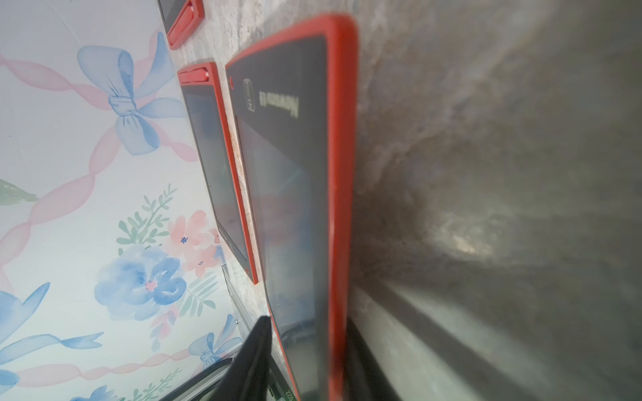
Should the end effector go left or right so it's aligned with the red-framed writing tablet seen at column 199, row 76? left
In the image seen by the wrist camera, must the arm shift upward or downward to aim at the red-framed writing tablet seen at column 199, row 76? up
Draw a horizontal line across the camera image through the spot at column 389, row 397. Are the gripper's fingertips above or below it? above
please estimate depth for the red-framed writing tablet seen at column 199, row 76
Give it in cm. 22.0
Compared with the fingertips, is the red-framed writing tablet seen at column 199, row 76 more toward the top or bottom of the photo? top
